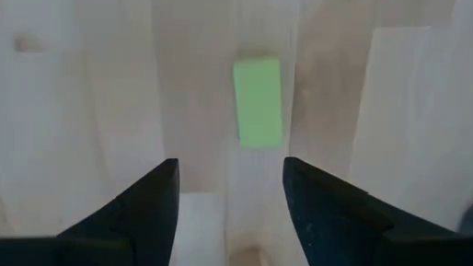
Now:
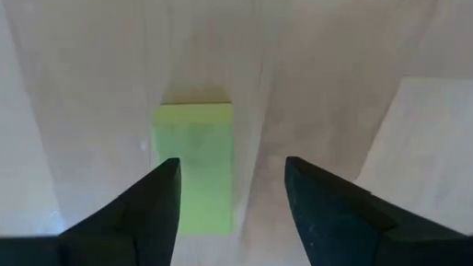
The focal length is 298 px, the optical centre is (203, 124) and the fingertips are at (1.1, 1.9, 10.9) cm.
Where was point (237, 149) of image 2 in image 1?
[281, 88]
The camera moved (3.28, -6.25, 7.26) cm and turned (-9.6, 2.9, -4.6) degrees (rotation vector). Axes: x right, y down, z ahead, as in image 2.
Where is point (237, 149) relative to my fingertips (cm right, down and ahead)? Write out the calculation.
Match in image 1: (281, 88)
Lens distortion: small
With the camera's turn undone = (281, 88) rotated by (9.6, -2.9, 4.6) degrees = (272, 43)
Disparity in y = 43 − 149 = -106 px
Pixels from centre = 43 − 124 = -81 px
Depth = (focal length × move down − pixels from centre × move ahead) ÷ disparity = (298 × (-6.25) − (-81) × 7.26) ÷ (-106) = (-1862.5 − (-588.06)) ÷ (-106) = -1274.44 ÷ (-106) = 12.0 cm
Right of the camera = (x − centre x) × depth ÷ focal length = (237 − 203) × 12.0 ÷ 298 = 1.4 cm
Down from the camera = (y − centre y) × depth ÷ focal length = (149 − 124) × 12.0 ÷ 298 = 1.0 cm
From the fingertips = (right, down, depth) − fingertips = (1.4, 1.0, 12.0) − (1.1, 1.9, 10.9) = (0.3, -0.9, 1.1) cm
Between the fingers? maybe
